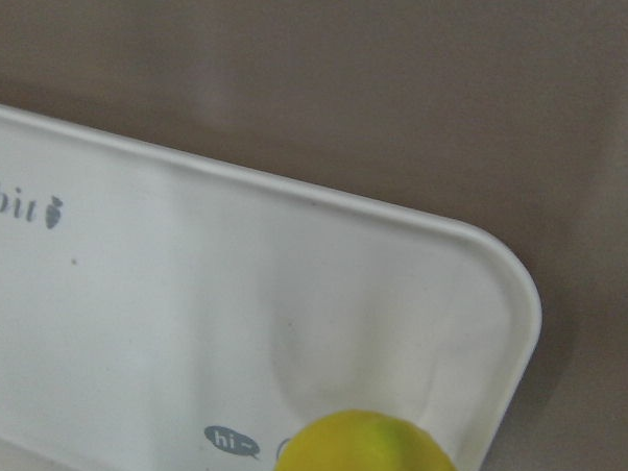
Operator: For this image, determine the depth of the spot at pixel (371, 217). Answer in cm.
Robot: about 16.7 centimeters
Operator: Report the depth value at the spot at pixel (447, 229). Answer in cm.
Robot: about 15.4 centimeters
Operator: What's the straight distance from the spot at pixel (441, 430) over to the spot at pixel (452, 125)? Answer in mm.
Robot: about 123 millimeters
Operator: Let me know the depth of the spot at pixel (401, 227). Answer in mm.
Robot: about 166 millimeters
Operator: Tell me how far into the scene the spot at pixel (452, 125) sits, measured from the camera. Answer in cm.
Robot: about 15.0 centimeters
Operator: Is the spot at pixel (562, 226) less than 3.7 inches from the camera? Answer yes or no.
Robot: no
